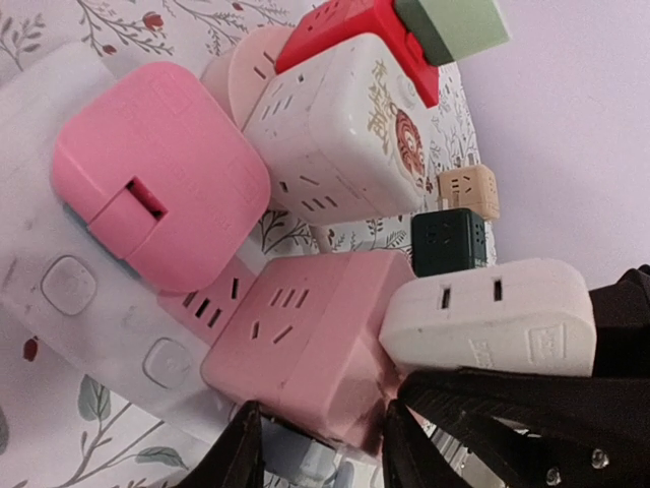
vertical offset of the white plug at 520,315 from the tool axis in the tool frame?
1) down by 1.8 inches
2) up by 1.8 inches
2) up by 1.8 inches
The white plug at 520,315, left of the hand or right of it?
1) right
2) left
1) right
